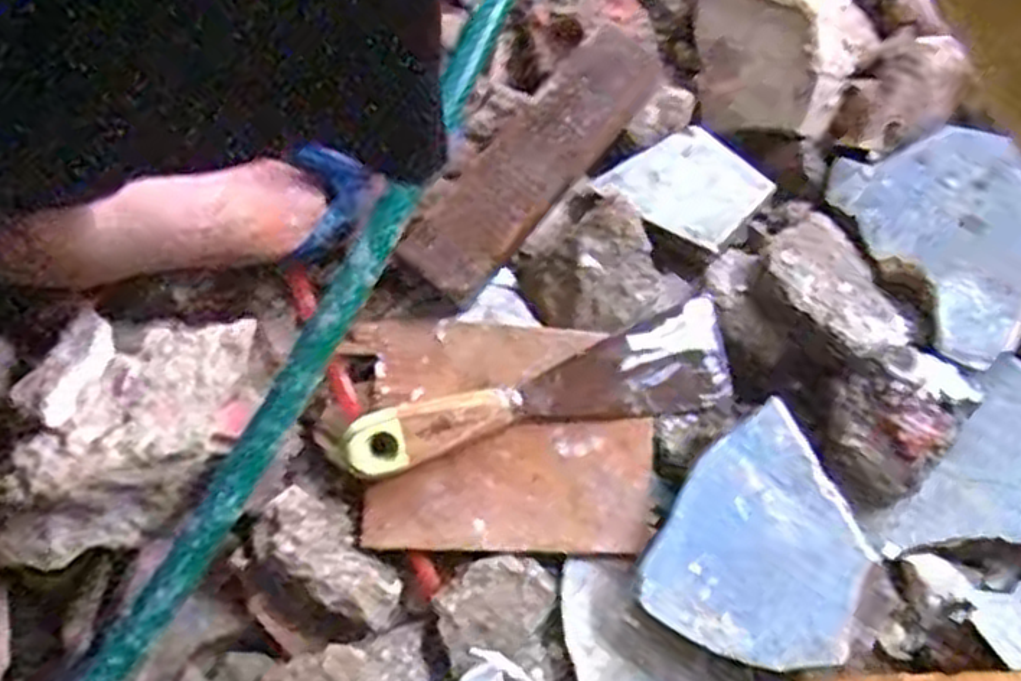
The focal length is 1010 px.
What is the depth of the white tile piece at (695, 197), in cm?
57.7
